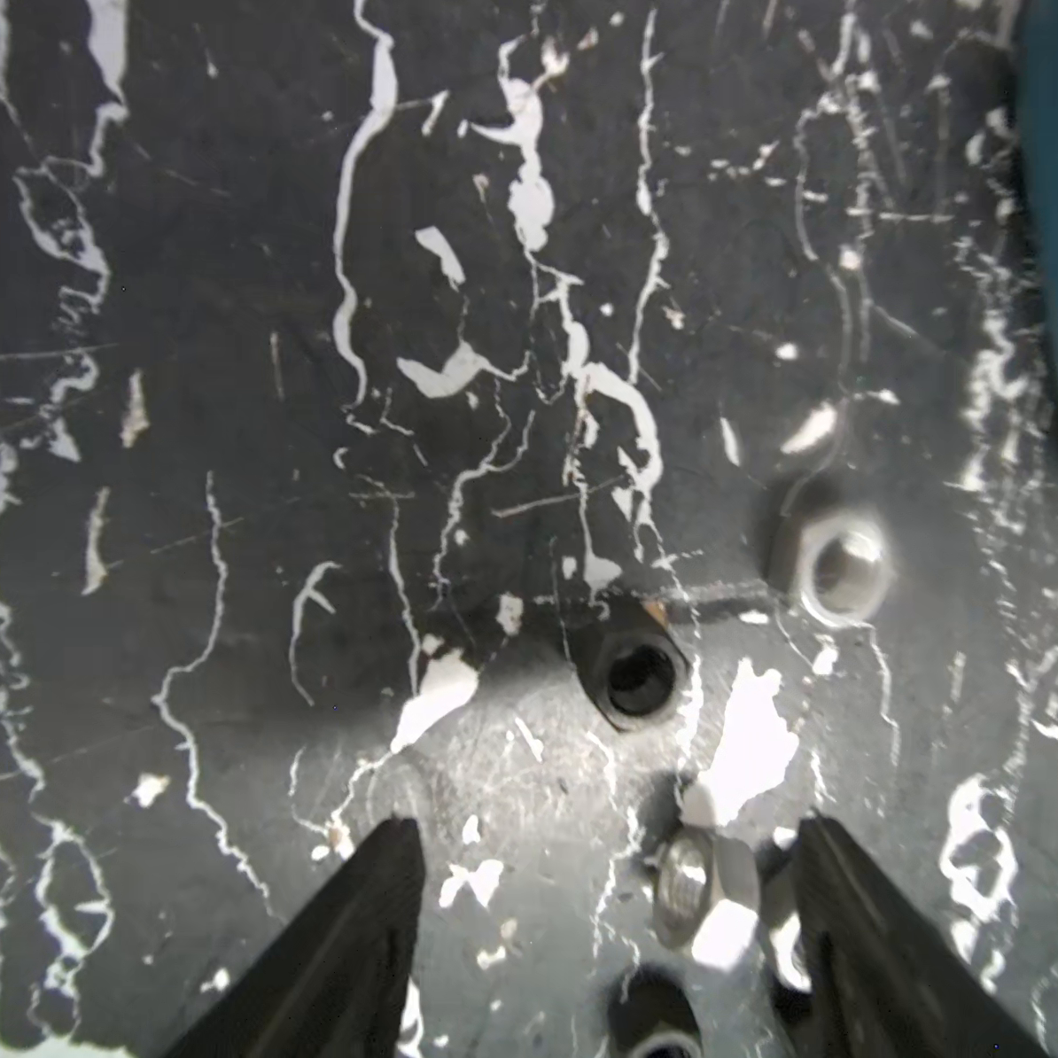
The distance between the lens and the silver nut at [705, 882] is 13 cm.
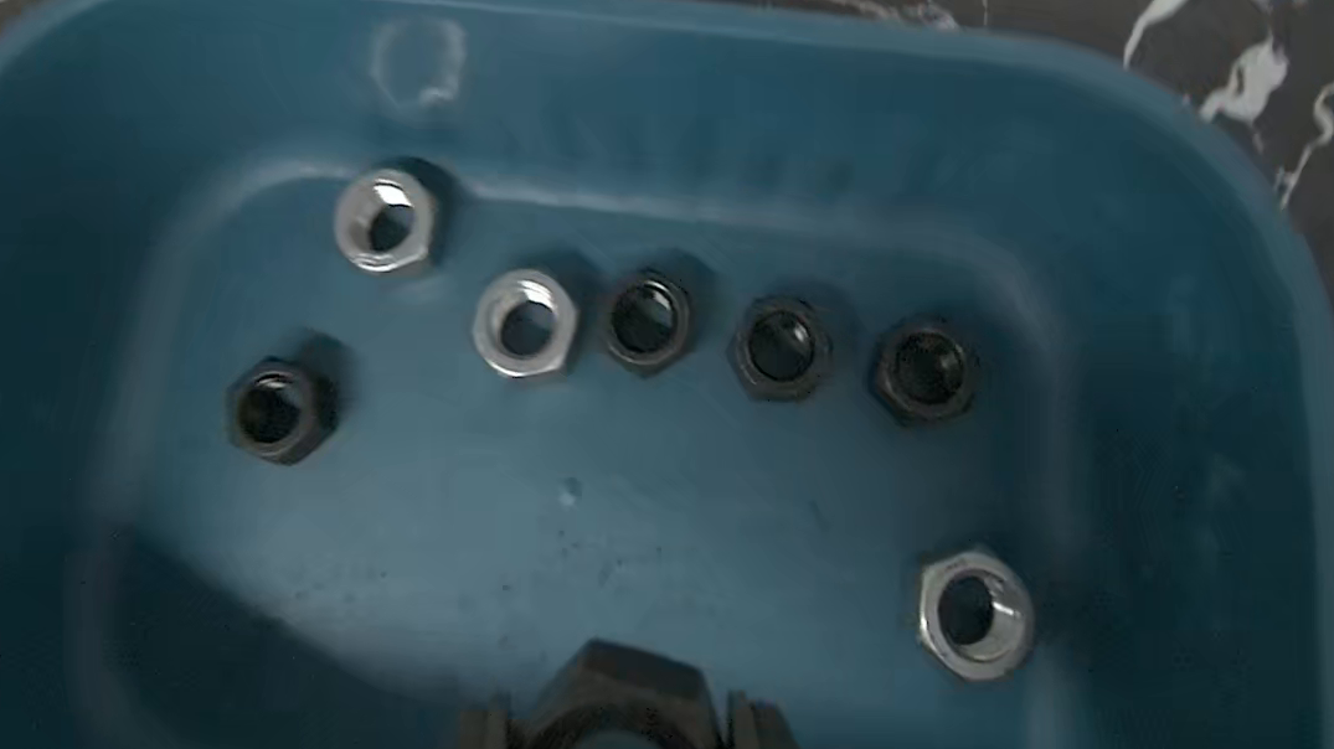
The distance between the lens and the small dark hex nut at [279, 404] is 20 cm.
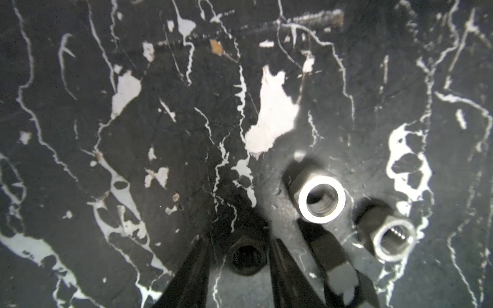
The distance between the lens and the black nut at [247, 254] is 9 cm.
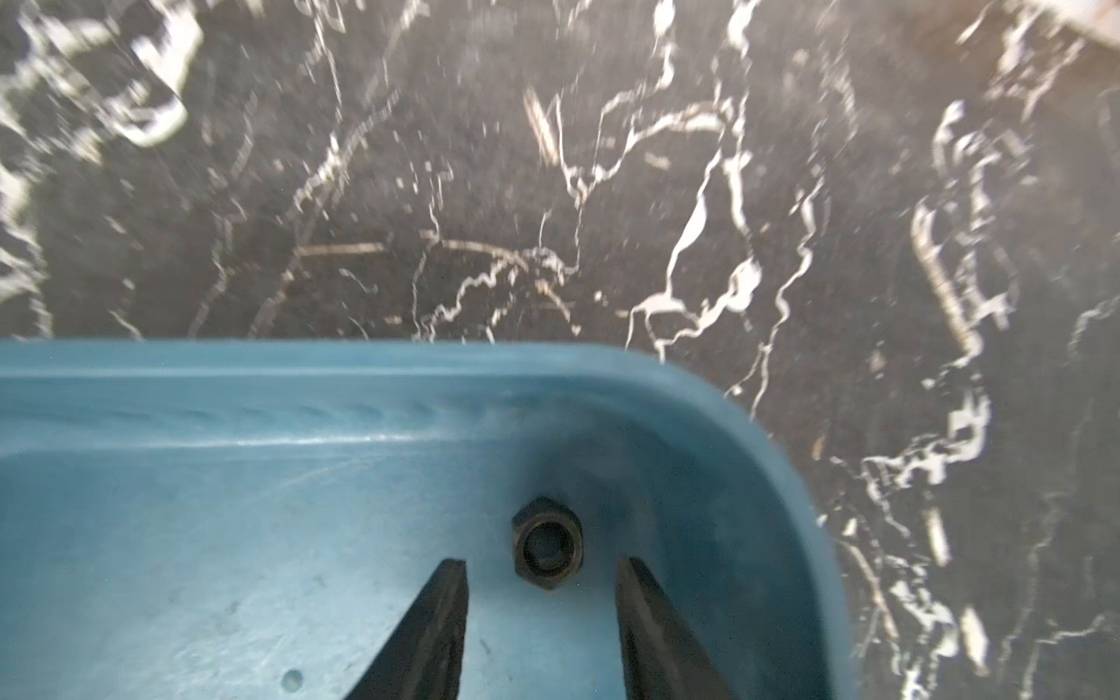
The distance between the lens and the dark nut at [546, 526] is 12 cm.
